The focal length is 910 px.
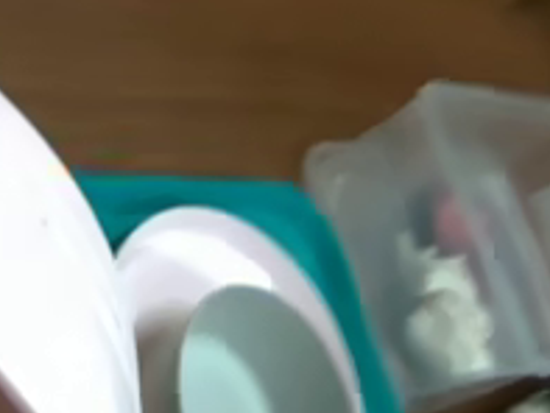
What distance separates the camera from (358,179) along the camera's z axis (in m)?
0.599

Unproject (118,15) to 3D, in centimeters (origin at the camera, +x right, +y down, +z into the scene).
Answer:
(-9.5, -11.6, 53.9)

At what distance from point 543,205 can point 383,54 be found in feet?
0.634

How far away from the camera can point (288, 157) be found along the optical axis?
24.26 inches

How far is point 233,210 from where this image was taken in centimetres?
53.4

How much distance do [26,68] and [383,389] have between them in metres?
0.287

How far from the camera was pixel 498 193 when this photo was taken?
0.839 meters

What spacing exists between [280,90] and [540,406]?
0.322 meters

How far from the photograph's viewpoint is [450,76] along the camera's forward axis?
2.914 ft

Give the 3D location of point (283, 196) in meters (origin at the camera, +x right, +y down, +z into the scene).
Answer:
(0.003, -0.006, 0.565)

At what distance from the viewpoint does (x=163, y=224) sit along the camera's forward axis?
465mm

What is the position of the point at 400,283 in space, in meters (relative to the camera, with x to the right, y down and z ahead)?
(0.077, 0.049, 0.601)

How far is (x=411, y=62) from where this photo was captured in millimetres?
829

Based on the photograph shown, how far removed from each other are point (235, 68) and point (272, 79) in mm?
38

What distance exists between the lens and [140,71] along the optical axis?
53.3 centimetres

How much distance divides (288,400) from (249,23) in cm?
28.9

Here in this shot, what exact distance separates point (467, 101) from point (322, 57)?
0.135 metres

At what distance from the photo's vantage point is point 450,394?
60.7cm
